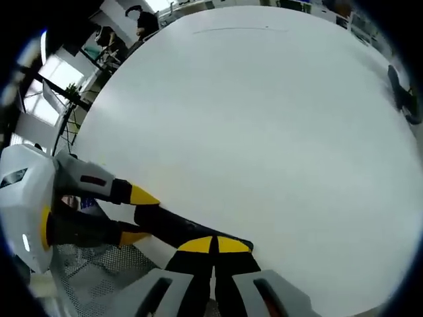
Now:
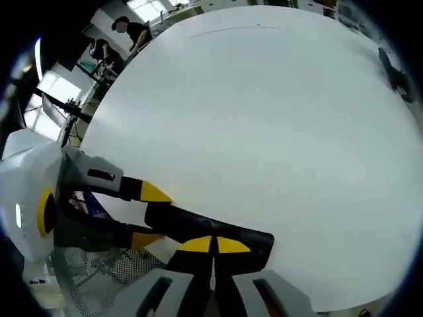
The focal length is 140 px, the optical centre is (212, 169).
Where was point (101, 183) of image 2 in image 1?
[93, 188]
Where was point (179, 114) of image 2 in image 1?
[173, 116]
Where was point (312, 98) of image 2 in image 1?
[310, 113]
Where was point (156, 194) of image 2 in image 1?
[145, 197]
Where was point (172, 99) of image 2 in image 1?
[169, 99]
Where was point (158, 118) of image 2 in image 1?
[153, 118]
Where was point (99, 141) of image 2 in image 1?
[95, 133]
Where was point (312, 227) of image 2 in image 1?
[291, 244]
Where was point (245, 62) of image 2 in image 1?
[246, 66]
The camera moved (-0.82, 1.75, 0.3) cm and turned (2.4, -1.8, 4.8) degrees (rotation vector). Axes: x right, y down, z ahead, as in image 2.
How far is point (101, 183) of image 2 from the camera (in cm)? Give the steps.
Match in image 1: (93, 188)
Lens distortion: too large to triangulate
Depth ≈ 9.8 cm
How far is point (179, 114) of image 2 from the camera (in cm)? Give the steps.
Match in image 1: (173, 116)
Lens distortion: too large to triangulate
Depth ≈ 20.1 cm
